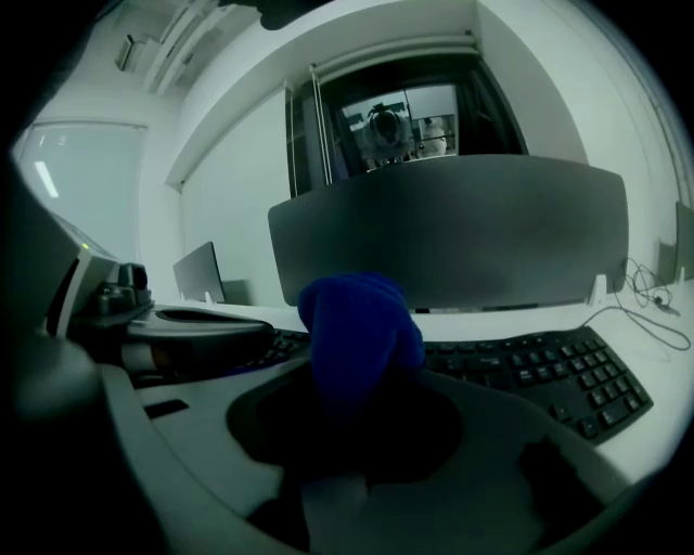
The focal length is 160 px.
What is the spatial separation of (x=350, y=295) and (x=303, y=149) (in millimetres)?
774

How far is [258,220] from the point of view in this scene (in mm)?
629

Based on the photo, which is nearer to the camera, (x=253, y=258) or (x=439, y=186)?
(x=439, y=186)

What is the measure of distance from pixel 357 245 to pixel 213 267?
586 mm

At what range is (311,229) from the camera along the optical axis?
1.010ft

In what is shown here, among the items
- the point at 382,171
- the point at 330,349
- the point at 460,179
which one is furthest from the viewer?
the point at 382,171

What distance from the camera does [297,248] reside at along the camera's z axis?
1.090ft

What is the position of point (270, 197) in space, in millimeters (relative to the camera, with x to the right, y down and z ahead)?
(-314, -328, 584)

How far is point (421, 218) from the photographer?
0.23 metres

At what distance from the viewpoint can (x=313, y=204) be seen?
0.29 metres

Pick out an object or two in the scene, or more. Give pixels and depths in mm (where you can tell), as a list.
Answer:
- bunched blue cloth [357, 320]: 74 mm
- keyboard [542, 373]

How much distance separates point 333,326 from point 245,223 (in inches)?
31.60

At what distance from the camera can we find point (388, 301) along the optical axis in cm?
7.9

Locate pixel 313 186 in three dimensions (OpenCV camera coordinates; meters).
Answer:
(-0.140, -0.374, 0.605)

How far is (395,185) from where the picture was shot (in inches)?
9.14

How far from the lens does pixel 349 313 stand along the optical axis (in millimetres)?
74

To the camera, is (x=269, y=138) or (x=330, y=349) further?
(x=269, y=138)

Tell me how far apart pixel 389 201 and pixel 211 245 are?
63.2 centimetres
